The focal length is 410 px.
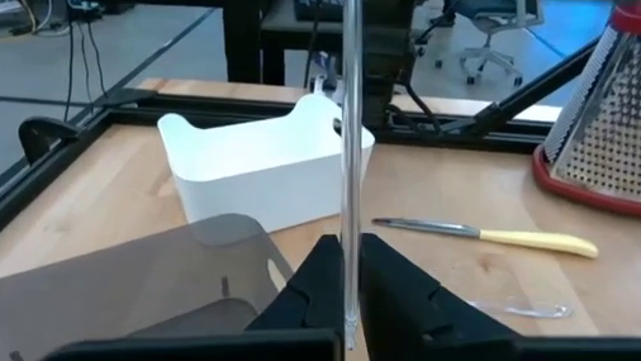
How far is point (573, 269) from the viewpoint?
15.25 inches

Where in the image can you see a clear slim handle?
[350,136]

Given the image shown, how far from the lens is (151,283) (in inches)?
11.35

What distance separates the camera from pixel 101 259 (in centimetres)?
26.0

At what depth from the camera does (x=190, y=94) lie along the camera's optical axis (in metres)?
0.655

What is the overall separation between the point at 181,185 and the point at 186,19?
430.5cm

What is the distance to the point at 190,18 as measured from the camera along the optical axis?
4165 mm

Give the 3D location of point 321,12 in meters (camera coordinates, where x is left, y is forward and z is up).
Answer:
(-0.001, 0.827, 0.342)

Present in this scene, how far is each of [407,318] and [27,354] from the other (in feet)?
0.987

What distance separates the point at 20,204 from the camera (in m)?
0.403

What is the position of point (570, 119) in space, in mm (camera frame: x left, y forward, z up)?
(-278, 460, 68)

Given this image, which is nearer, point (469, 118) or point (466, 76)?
point (469, 118)

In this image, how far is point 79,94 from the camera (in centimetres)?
260.8

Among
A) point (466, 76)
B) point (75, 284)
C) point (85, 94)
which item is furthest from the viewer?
point (466, 76)

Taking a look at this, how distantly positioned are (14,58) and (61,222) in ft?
11.538

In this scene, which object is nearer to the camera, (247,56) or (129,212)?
(129,212)

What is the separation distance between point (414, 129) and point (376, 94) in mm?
72

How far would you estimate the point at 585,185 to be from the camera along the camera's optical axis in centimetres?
46.8
